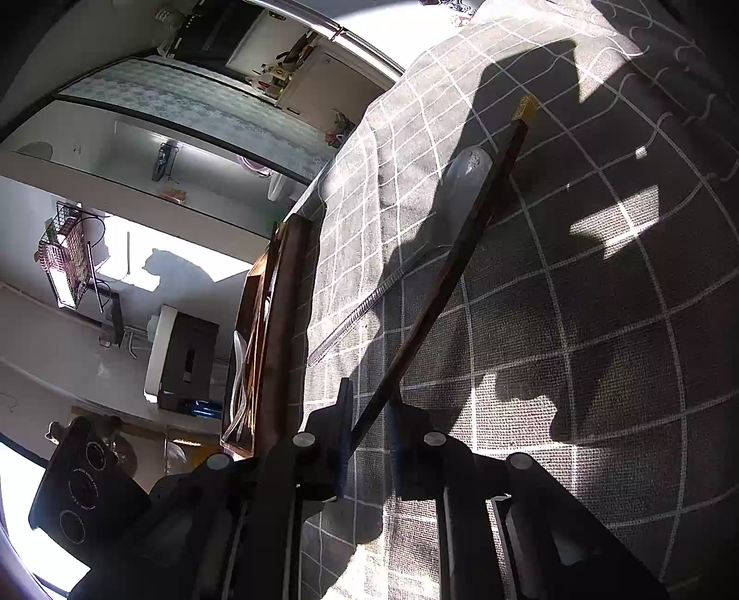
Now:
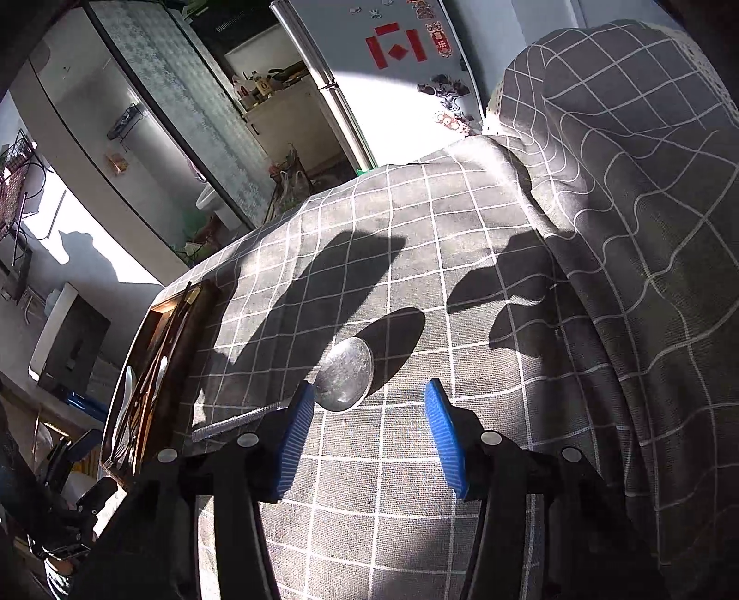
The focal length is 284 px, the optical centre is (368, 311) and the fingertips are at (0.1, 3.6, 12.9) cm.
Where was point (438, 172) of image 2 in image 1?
[474, 32]
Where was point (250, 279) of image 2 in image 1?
[337, 193]
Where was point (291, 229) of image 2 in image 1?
[361, 133]
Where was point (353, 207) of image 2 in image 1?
[412, 88]
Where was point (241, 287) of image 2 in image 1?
[331, 204]
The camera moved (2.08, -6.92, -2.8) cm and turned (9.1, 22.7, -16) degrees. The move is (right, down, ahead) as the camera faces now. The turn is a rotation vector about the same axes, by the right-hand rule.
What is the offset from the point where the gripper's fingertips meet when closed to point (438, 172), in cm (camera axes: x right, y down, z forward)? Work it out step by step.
In image 1: (474, 32)
Lens distortion: too large to triangulate
Depth ~ 27.5 cm
Right of the camera ~ 7.6 cm
Down from the camera ~ -15.1 cm
From the fingertips = (right, down, depth) - fingertips = (7.6, -15.1, 27.5) - (0.1, 3.6, 12.9) = (7.5, -18.7, 14.6) cm
Between the fingers? no
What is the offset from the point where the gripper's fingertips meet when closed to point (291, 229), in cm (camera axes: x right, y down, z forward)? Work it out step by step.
In image 1: (361, 133)
Lens distortion: too large to triangulate
Depth ~ 31.4 cm
Right of the camera ~ -9.0 cm
Down from the camera ~ -9.6 cm
From the fingertips = (right, down, depth) - fingertips = (-9.0, -9.6, 31.4) - (0.1, 3.6, 12.9) = (-9.1, -13.2, 18.5) cm
Between the fingers? no
